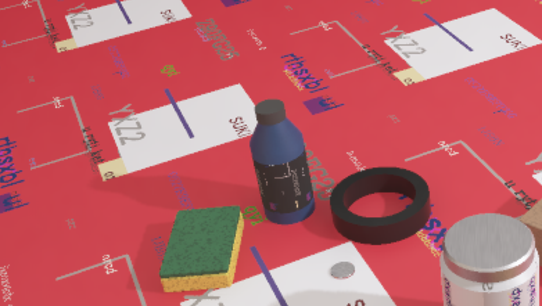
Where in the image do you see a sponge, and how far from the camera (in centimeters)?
[203,249], 90.4 centimeters

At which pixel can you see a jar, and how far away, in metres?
(491, 291), 0.681 metres

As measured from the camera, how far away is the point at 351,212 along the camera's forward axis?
91.4cm

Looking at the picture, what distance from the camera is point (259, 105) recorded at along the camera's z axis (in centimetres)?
91.5

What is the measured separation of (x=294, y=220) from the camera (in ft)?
3.129

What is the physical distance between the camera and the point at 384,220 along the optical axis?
2.929 feet

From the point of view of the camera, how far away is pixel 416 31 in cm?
128.6

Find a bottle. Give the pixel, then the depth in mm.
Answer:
[280,165], 916 mm

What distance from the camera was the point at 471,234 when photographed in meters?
0.712

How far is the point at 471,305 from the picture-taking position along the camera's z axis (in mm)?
695
